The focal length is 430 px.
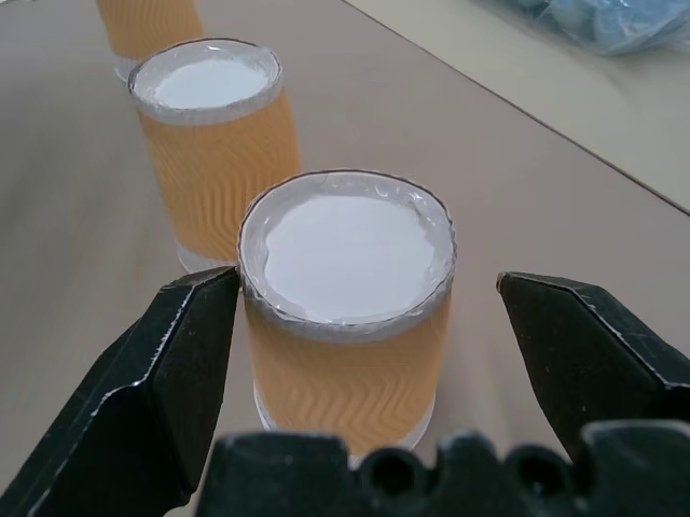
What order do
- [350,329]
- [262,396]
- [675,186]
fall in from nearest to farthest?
[350,329] → [262,396] → [675,186]

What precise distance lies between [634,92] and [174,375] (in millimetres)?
406

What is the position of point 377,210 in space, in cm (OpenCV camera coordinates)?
(1.0, -1.3, 11.7)

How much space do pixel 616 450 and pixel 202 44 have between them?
184 mm

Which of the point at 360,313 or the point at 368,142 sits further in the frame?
the point at 368,142

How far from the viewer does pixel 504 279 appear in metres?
0.105

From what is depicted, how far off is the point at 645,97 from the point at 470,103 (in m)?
0.143

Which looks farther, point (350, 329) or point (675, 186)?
point (675, 186)

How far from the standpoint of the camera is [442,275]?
102mm

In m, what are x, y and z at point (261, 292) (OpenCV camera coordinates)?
(-0.017, 0.007, 0.093)

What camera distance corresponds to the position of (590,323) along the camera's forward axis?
0.070 meters

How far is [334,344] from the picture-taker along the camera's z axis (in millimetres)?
91

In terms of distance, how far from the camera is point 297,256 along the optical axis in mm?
101

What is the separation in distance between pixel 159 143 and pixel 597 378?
157mm

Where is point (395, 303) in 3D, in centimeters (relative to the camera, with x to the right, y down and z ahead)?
(1.2, 1.0, 9.2)

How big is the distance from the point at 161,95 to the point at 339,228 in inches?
3.74

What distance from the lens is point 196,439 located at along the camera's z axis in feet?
0.224

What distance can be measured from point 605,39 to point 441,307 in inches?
13.21

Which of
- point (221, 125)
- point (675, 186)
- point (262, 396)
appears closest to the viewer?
point (262, 396)

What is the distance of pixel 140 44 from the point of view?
284mm

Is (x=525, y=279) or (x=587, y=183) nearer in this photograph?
(x=525, y=279)

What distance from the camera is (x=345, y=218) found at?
11.2cm

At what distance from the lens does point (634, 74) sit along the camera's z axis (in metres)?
0.353
